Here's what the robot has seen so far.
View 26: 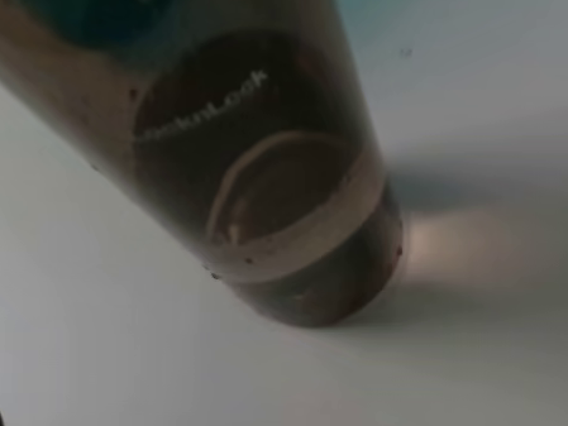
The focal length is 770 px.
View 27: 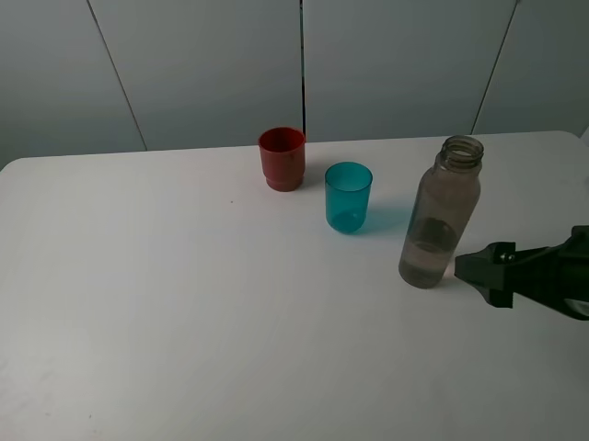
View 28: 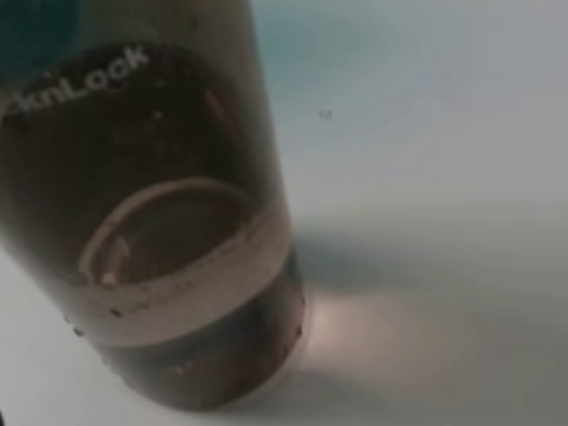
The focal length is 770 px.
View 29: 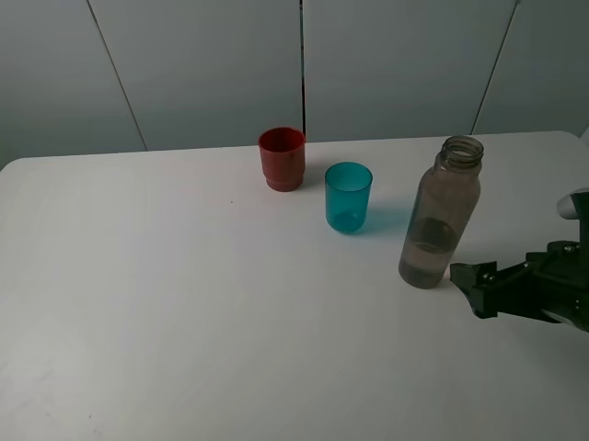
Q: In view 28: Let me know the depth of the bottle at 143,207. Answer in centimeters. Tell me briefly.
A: Approximately 13.0 cm.
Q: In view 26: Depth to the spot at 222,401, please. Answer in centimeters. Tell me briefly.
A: I'd say 25.3 cm.
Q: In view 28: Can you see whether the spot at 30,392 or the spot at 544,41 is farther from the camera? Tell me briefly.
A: That would be the spot at 544,41.
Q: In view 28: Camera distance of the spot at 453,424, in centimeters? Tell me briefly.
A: About 21.3 cm from the camera.
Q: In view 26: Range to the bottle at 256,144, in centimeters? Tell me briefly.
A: Depth: 15.0 cm.
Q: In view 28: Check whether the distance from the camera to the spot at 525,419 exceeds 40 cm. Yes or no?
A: no
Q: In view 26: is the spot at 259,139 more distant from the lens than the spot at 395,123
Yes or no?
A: no
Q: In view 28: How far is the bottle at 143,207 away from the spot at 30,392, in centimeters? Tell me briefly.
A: That's roughly 12.1 cm.
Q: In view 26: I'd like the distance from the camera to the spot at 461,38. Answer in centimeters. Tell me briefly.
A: I'd estimate 28.6 cm.
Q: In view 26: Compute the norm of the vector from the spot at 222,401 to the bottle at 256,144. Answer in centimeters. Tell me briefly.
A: It's about 12.9 cm.
